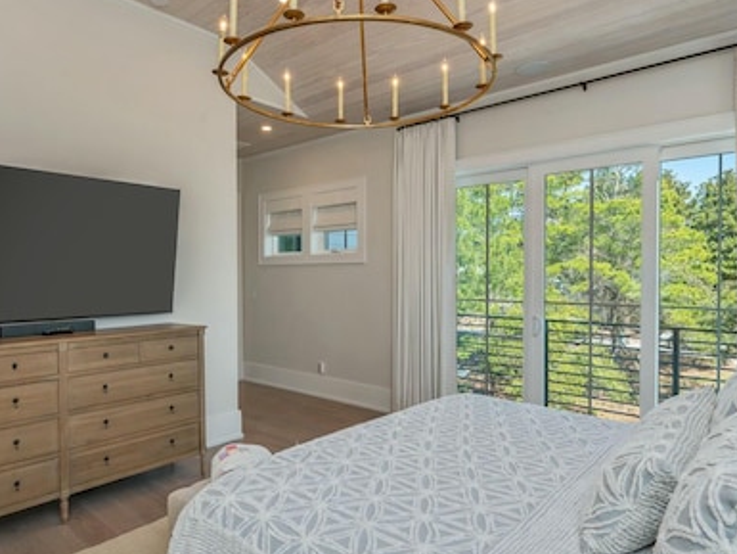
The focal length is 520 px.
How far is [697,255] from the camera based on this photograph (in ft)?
11.4

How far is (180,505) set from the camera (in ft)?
6.39

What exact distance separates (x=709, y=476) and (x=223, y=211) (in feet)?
11.7

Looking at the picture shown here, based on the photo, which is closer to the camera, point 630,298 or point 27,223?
point 27,223

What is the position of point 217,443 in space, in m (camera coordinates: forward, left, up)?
(3.88, 1.16, -1.26)

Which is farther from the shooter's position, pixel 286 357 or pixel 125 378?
pixel 286 357

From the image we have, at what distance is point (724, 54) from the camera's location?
10.7 ft

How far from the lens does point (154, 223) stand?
341cm

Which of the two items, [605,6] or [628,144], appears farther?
[628,144]

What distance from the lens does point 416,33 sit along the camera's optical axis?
3432mm

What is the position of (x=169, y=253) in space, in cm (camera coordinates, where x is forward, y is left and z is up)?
(351, 139, 16)

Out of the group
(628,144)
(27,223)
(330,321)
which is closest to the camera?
(27,223)

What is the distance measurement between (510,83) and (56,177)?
3.24m

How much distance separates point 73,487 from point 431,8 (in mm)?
3444

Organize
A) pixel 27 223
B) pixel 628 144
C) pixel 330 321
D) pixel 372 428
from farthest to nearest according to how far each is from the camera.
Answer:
pixel 330 321 > pixel 628 144 > pixel 27 223 > pixel 372 428

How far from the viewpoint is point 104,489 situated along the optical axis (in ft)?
10.3

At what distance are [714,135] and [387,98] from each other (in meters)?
2.42

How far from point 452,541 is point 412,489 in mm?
302

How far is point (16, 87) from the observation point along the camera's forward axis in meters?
2.93

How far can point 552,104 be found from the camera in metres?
3.97

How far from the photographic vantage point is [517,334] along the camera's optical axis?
4272mm

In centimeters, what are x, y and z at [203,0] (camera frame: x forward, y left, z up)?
(333, 109, 182)

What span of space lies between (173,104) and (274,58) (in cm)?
88
